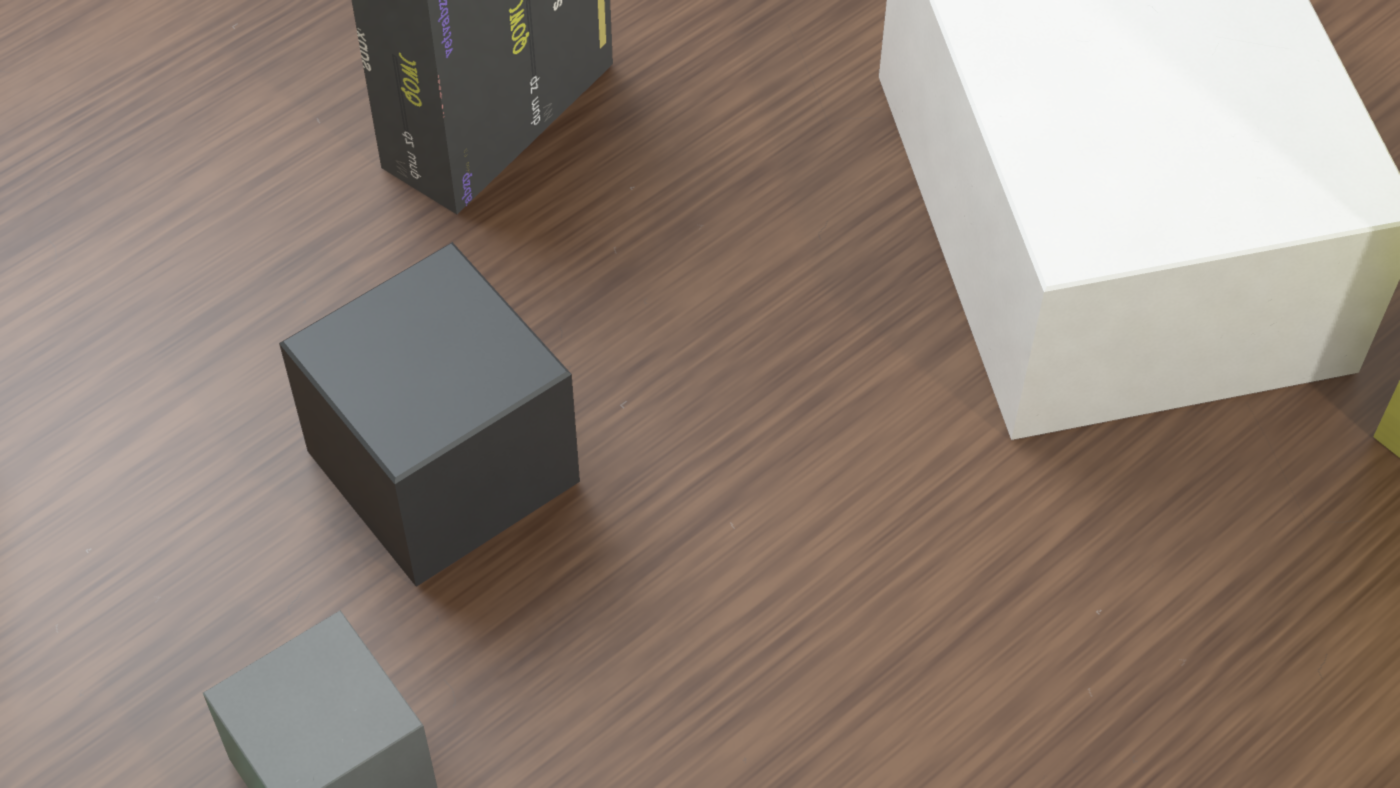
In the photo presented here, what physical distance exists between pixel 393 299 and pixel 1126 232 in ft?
0.548

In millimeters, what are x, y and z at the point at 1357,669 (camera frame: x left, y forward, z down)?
(-151, 511, 63)

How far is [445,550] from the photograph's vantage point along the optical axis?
1.699 ft

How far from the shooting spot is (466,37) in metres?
0.541

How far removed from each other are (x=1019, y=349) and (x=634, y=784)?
135 millimetres

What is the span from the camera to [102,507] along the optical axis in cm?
53.4

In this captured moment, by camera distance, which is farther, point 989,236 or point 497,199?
point 497,199

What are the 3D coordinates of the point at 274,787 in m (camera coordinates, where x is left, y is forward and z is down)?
(0.087, 0.457, 0.081)

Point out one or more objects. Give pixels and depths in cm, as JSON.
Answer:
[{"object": "block", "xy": [434, 411], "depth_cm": 49.3}]

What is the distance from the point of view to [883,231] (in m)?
0.582

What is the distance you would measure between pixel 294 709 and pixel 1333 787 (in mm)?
228

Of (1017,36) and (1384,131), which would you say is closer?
(1017,36)

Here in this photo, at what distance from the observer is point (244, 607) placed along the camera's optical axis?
0.519m

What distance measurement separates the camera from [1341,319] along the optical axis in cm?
53.3

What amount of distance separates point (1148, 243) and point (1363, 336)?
76mm

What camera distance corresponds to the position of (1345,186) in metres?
0.511

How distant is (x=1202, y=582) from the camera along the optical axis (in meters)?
0.523

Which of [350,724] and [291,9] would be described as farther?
[291,9]
